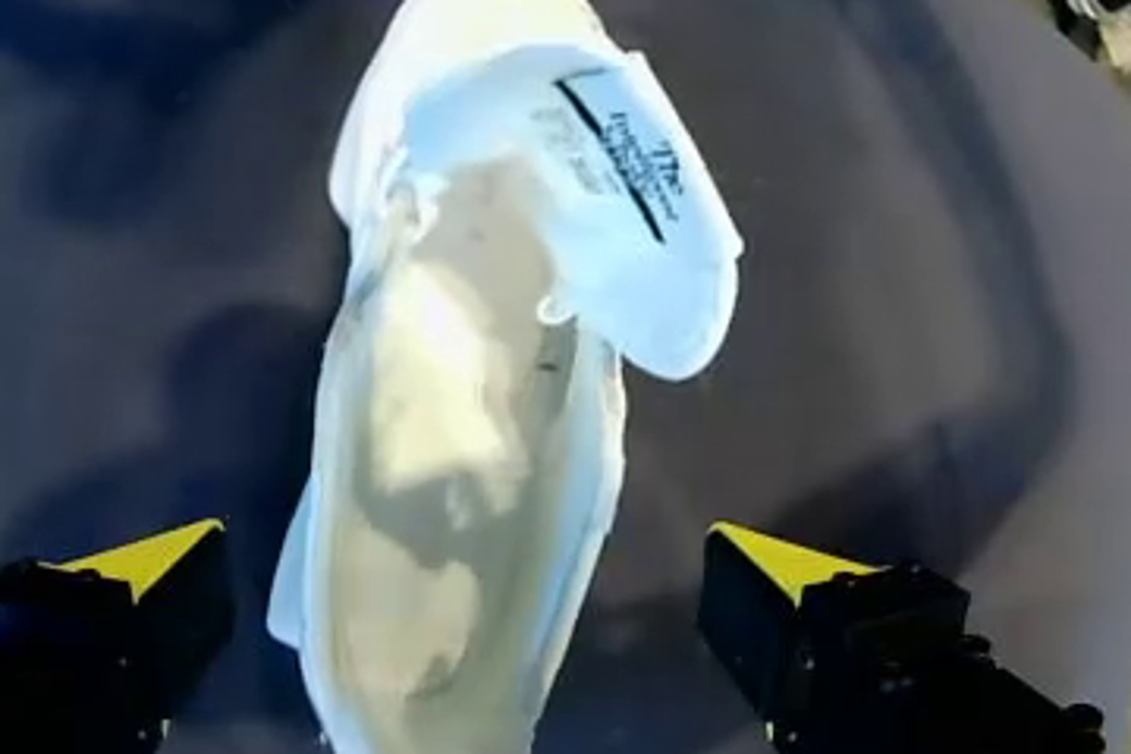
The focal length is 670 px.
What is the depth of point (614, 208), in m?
0.126
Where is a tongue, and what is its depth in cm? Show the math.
Position in the image: (636, 218)
Edges: (481, 68), (730, 316)
Size in the image = √((730 − 481)² + (316 − 68)²) = 351 px
Actual size ≈ 6.0 cm
Distance from the camera = focal length × actual size ÷ size in the image = 670 × 6.0 ÷ 351 = 11.5 cm
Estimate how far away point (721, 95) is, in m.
0.299
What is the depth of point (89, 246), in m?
0.231
